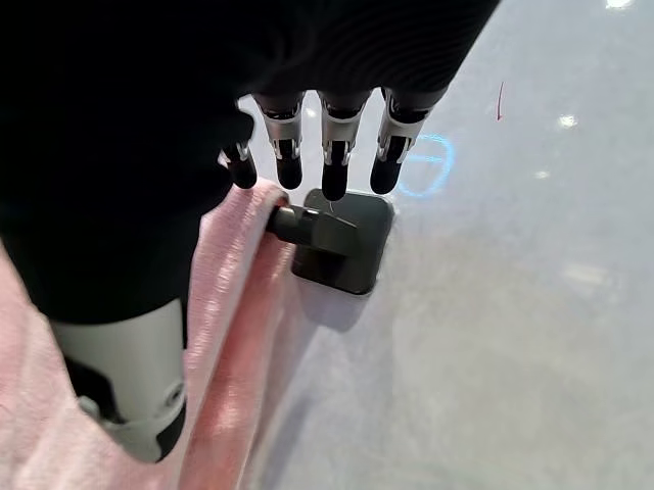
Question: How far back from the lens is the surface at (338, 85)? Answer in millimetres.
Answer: Approx. 86 millimetres.

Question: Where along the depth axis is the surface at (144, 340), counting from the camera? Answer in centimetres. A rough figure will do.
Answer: Approx. 7 centimetres.

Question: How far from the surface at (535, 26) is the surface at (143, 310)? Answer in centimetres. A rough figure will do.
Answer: Approx. 31 centimetres.

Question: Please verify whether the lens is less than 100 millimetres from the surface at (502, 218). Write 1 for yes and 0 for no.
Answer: 0

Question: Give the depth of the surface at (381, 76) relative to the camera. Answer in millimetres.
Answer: Approx. 81 millimetres.

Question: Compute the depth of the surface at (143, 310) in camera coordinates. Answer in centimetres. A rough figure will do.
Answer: Approx. 6 centimetres.

